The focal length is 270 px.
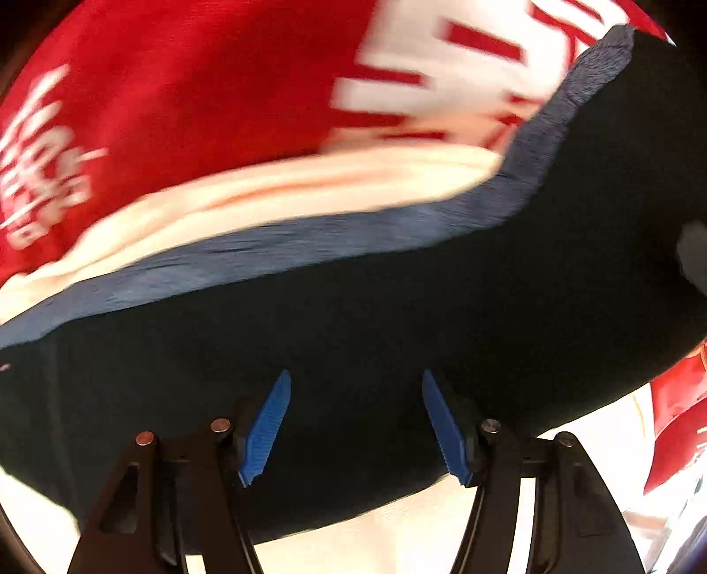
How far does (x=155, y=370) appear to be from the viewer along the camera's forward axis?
14.4 centimetres

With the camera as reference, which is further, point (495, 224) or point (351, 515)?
point (495, 224)

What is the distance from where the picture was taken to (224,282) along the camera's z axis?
170mm

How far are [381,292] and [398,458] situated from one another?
0.10 metres

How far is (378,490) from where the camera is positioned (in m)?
0.13

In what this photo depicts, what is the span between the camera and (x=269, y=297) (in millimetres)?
165

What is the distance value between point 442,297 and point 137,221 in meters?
0.23

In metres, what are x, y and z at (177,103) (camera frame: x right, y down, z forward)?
(-0.095, -0.105, 0.093)

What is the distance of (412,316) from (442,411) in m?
0.08

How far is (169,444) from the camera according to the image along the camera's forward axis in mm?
61

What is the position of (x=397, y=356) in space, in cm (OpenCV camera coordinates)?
(2.4, 3.3, 15.3)

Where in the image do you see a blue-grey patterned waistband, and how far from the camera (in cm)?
[346,237], 17.9 cm

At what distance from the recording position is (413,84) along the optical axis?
0.13 m

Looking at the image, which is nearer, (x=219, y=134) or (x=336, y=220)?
(x=219, y=134)

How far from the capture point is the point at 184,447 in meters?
0.06

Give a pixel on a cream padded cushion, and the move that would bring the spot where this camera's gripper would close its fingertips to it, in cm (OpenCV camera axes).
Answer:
[274, 189], offset (-6.0, -11.7, 5.4)

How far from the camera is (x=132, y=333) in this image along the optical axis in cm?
15.2

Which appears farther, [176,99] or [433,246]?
[433,246]

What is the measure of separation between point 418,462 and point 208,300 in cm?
16.6
